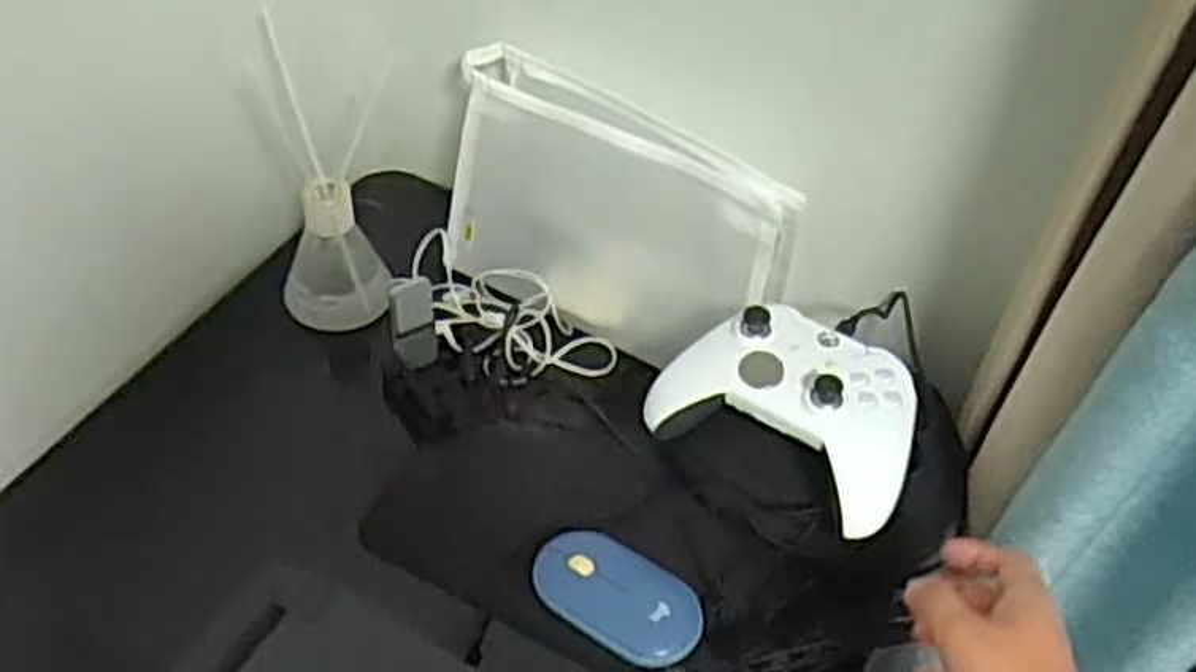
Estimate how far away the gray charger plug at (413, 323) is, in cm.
71.5
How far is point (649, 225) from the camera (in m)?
0.726
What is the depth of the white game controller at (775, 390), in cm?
63.3
